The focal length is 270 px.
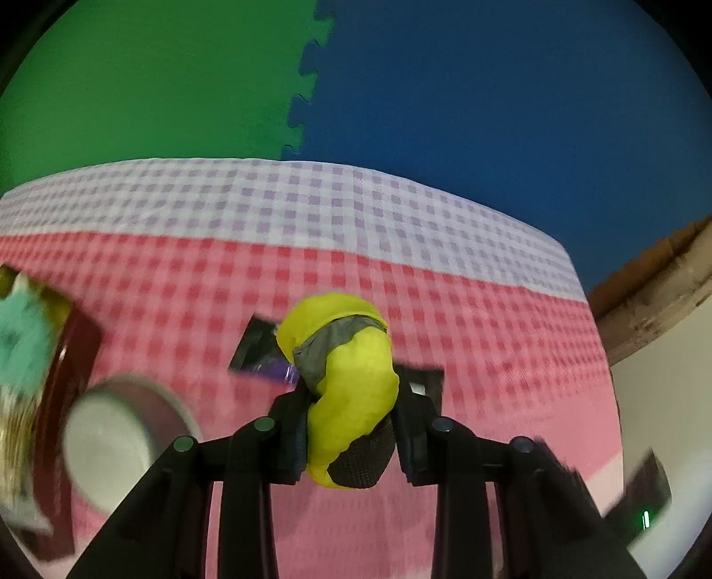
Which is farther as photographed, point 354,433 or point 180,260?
point 180,260

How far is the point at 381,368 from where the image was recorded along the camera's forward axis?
8.7 centimetres

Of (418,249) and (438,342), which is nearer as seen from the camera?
(438,342)

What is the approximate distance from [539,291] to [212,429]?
41.5 centimetres

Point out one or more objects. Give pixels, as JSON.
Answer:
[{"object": "grey band", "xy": [313, 359]}]

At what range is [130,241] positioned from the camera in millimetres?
193

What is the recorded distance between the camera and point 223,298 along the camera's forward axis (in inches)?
7.81

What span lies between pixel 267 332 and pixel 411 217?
0.212 metres

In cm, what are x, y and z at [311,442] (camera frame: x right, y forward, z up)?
(-1.4, 8.4, -4.8)

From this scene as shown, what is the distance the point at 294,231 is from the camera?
0.249 meters

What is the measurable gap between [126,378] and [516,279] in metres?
0.429

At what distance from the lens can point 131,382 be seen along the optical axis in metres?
0.142

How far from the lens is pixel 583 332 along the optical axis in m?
0.326

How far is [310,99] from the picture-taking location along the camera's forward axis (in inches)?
9.83

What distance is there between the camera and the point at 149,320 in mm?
170

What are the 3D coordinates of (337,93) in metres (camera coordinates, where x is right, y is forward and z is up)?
(-0.019, 0.245, 0.237)

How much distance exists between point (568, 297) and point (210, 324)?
19.40 inches

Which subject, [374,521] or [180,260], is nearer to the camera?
[374,521]
